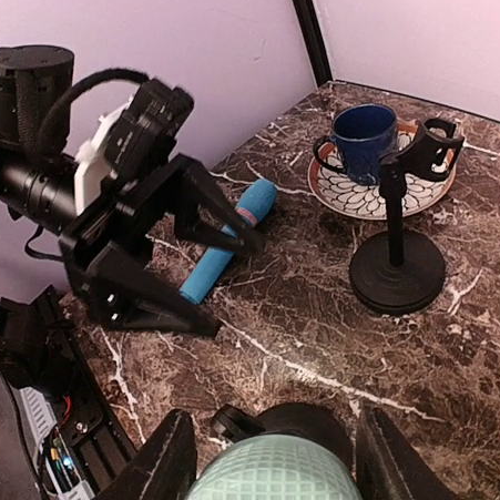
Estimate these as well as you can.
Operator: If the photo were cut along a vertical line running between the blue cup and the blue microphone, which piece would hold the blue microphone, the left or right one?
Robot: left
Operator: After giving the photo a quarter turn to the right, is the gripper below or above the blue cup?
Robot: above
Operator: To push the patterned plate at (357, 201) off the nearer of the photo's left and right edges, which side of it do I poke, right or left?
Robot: left
